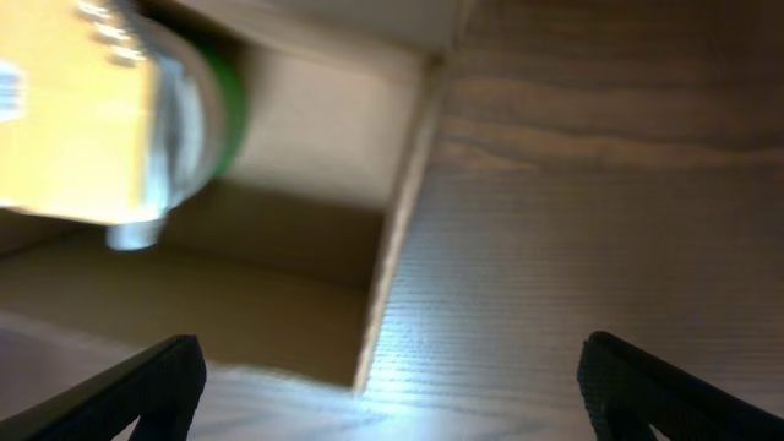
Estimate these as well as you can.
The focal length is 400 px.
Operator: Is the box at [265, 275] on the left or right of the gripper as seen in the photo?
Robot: Left
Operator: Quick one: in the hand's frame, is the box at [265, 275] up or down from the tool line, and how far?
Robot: Down 63 millimetres
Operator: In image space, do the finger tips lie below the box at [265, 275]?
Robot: Yes
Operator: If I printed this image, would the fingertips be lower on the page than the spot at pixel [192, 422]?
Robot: No
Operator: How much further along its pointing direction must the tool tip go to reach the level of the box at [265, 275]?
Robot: Approx. 137 millimetres
